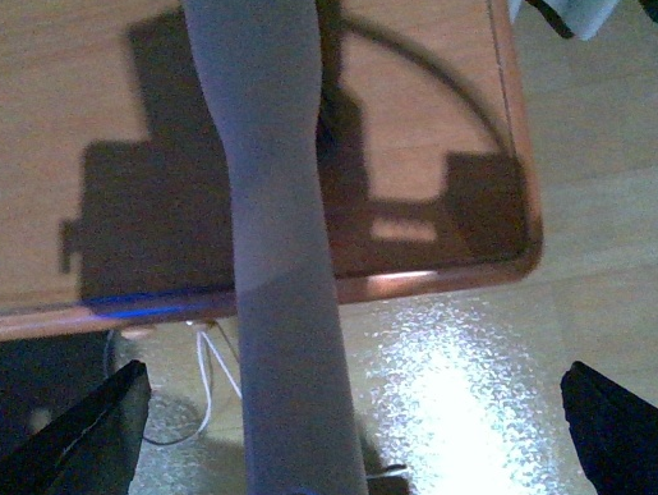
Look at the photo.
I'm trying to figure out if the spot at (506, 95) or the pale floor located at (631, 211) is closer to the camera. Which?
Answer: spot at (506, 95)
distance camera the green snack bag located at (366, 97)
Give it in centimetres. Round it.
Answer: no green snack bag in this image
